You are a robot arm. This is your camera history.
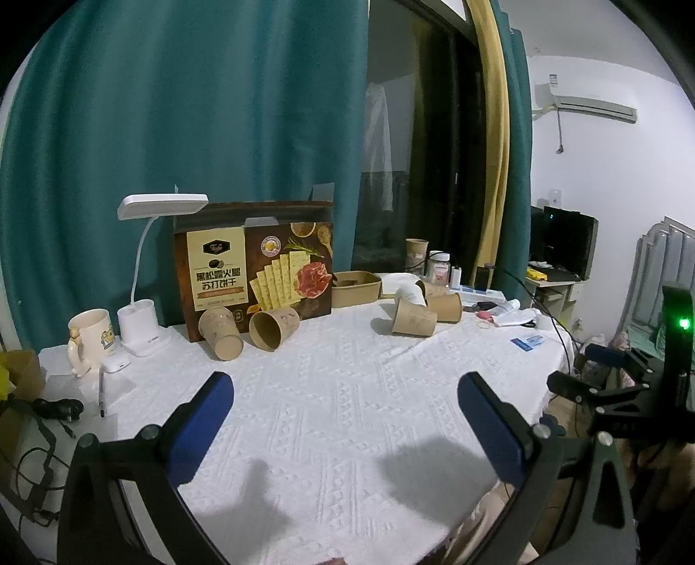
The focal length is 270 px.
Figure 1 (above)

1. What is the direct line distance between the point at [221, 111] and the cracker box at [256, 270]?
approx 371 millimetres
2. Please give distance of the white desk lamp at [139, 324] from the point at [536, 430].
I'd say 583 millimetres.
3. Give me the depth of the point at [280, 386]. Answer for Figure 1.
381 millimetres or so.
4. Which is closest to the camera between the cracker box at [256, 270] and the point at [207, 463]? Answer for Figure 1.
That would be the point at [207, 463].
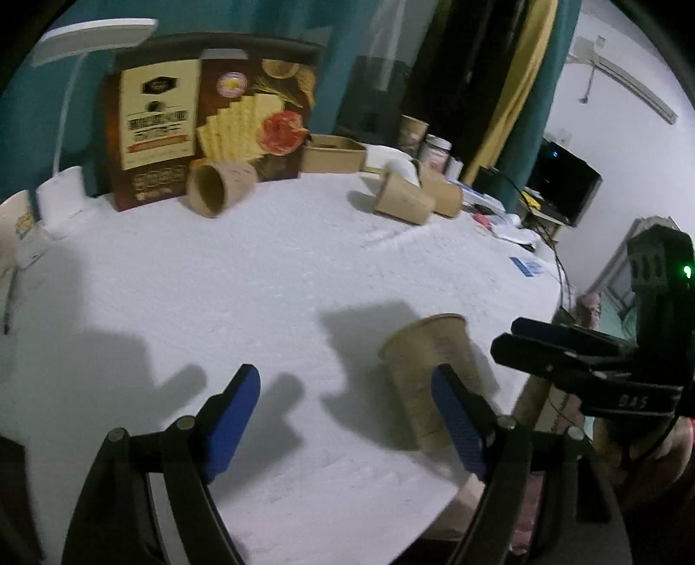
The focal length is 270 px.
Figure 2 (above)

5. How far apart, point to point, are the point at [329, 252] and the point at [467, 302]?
186 millimetres or so.
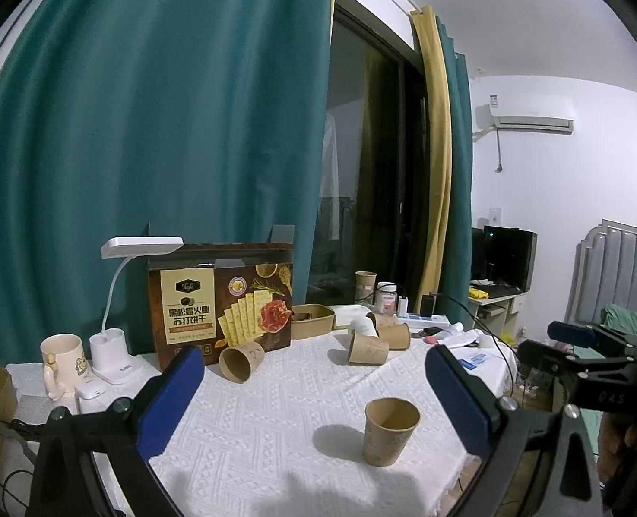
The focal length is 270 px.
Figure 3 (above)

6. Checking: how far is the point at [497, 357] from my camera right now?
Maybe 575 millimetres.
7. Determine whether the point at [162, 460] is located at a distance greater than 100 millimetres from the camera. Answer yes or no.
yes
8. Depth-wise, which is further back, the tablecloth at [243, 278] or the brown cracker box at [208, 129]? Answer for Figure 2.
Farther: the brown cracker box
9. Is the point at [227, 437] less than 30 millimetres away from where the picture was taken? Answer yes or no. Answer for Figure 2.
no
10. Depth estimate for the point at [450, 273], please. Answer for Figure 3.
Roughly 1243 millimetres.
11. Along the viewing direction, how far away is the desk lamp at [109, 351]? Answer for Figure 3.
The depth is 382 millimetres.
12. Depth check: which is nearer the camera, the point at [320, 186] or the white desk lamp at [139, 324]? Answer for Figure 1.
It's the white desk lamp at [139, 324].
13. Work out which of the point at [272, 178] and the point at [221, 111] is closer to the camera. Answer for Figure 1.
the point at [221, 111]
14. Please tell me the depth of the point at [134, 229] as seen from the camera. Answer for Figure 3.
About 476 millimetres.
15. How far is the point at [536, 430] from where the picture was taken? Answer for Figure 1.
Roughly 62 millimetres from the viewpoint.
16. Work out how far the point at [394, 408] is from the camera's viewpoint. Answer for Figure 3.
322 millimetres from the camera.
